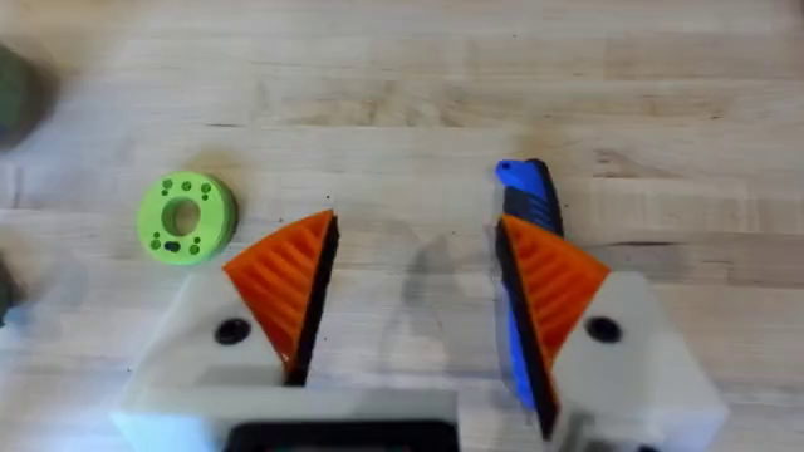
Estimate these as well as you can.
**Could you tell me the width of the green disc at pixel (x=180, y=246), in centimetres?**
I'd put it at 9.2 cm.

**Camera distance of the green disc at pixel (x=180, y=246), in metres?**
Roughly 0.421 m.

